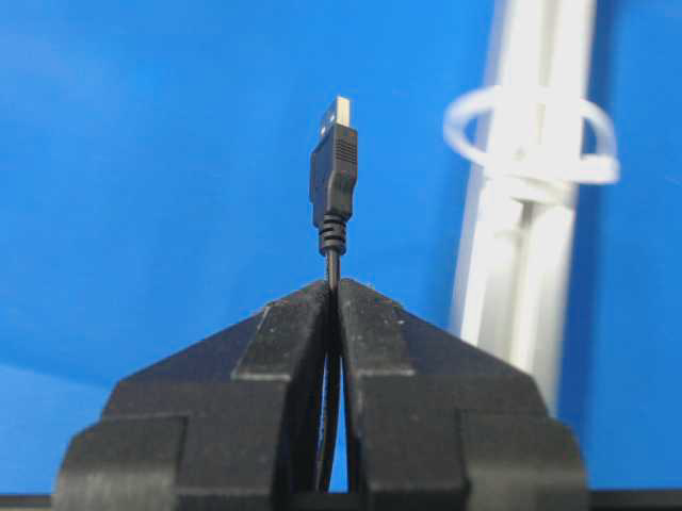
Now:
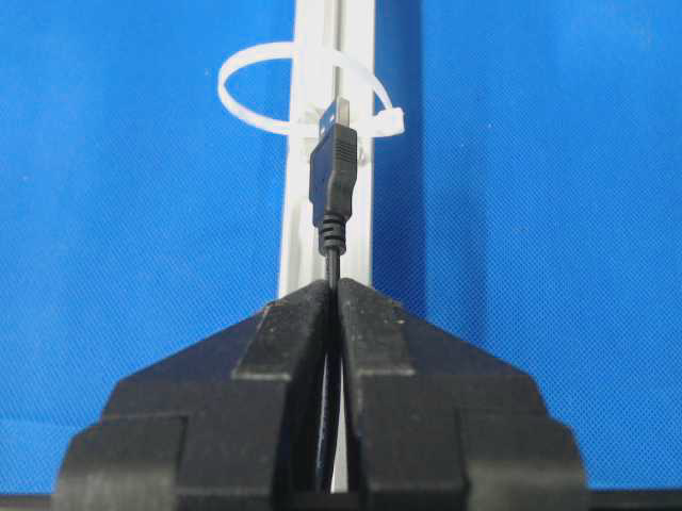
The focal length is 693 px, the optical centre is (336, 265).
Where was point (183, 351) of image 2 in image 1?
on the gripper
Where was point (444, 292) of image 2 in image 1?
[620, 341]
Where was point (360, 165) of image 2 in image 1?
[560, 205]
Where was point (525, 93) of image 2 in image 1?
out of view
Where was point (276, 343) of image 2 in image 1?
on the gripper
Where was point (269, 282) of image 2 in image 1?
[443, 308]
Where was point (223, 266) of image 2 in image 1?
[399, 286]
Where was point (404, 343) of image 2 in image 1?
on the gripper
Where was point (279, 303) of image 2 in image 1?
on the gripper
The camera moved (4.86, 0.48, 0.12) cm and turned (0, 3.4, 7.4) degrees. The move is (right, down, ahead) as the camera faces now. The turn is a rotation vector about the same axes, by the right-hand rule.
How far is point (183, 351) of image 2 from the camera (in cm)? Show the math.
Same point in image 1: it moves with the camera, so can't triangulate
Estimated depth: about 10.8 cm
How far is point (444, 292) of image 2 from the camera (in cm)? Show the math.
Same point in image 1: (620, 341)
Lens distortion: small
Corrected for the turn = (620, 341) rotated by (0, -3.4, -7.4) degrees = (580, 306)
Parallax in x = 580 - 444 = 136 px
Pixels from centre = 580 - 336 = 244 px
Depth = (focal length * move right - pixels from centre * move ahead) / parallax = (693 * 4.86 - 244 * 0.12) / 136 = (3367.98 - 29.28) / 136 = 3338.7 / 136 = 24.5 cm
